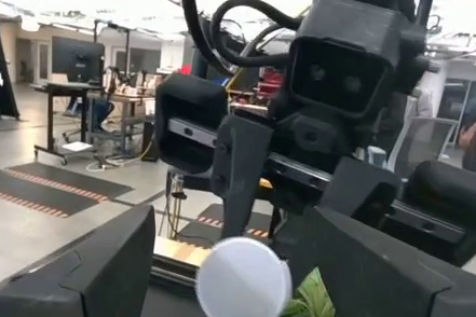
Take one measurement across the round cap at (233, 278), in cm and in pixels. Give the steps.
Actual size ≈ 2.3 cm
Endpoints: (204, 258), (279, 312)
Size in pixels = sqrt((279 - 204)^2 + (312 - 258)^2) = 92 px
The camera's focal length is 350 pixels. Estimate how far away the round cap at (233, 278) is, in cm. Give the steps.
Distance = focal length * actual size / size in pixels = 350 * 2.3 / 92 = 8.7 cm
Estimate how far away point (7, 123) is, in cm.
549.6
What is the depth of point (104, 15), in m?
5.094
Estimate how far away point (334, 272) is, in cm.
9.1
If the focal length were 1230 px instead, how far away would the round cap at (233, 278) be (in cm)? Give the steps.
Distance = focal length * actual size / size in pixels = 1230 * 2.3 / 92 = 30.8 cm
